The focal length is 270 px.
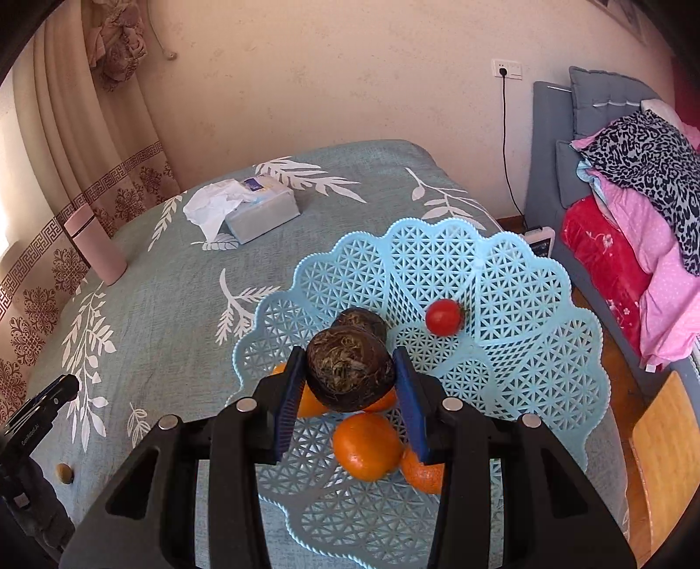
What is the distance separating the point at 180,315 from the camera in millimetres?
268

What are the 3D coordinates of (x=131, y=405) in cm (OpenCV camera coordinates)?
(-22.2, 12.3, 19.0)

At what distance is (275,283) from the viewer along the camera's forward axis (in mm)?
271

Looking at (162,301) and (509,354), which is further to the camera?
(162,301)

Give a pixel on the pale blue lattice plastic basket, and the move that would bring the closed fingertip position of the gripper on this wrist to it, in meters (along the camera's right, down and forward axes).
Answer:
[516,307], offset (0.114, -0.023, 0.027)

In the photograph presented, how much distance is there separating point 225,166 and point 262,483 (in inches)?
45.50

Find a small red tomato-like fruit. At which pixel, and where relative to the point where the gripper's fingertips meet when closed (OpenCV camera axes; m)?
(444, 317), offset (0.065, -0.016, 0.043)

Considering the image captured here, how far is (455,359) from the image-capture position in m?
0.17

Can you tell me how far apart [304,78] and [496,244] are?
1.00m

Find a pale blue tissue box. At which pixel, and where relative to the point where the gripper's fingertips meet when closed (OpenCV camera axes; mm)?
(263, 212), offset (-108, -131, 195)

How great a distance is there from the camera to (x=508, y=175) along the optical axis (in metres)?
1.13

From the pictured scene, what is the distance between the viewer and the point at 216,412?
18.1 cm

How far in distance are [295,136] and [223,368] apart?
3.245 ft

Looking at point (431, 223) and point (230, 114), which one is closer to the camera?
point (431, 223)

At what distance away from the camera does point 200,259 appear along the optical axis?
33.3cm

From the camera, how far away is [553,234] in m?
0.97

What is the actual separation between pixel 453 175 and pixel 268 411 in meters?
1.30

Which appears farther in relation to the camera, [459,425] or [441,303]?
[441,303]

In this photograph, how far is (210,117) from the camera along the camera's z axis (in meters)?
0.81

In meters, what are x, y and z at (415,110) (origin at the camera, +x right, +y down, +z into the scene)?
(0.279, -0.719, 0.902)
